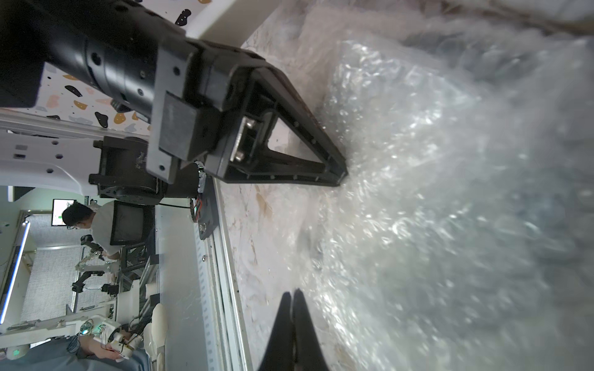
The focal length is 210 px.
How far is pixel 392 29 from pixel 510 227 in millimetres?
127

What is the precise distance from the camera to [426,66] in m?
0.12

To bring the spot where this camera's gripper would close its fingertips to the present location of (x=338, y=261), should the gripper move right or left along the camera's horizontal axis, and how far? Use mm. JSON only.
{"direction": "right", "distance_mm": 35}

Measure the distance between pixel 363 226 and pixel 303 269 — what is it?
0.07 meters

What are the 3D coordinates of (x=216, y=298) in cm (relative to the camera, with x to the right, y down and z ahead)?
(-11.9, 16.7, 32.6)

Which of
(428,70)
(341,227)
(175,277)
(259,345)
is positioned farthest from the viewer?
(175,277)

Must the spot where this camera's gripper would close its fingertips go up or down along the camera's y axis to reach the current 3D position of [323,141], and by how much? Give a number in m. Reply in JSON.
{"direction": "up", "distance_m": 0.075}

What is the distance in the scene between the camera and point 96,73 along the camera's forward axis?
4.41 inches

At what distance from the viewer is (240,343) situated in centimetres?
25.9

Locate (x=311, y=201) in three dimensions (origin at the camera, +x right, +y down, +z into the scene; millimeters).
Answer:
(17, 14, 186)

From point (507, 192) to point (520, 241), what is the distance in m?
0.02

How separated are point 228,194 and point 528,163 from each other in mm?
309

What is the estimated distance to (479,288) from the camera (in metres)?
0.10

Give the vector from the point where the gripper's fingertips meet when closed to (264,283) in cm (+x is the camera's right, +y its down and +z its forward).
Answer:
(-3.3, 5.3, 13.9)

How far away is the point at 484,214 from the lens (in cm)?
9.9

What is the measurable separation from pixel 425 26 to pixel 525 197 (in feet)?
0.33

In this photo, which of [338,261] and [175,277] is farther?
[175,277]

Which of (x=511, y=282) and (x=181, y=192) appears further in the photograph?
(x=181, y=192)

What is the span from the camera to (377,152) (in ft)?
0.45

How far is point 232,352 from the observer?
27.3cm

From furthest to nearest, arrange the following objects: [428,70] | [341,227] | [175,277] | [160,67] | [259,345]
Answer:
1. [175,277]
2. [259,345]
3. [341,227]
4. [428,70]
5. [160,67]

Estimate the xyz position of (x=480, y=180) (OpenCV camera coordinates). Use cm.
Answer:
(9.1, -0.2, 10.1)

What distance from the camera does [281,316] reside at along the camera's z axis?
77 mm

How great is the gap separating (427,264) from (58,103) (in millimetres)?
781

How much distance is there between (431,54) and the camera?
0.12 m

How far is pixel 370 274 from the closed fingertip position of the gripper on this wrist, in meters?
0.07

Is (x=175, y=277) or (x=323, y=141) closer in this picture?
(x=323, y=141)
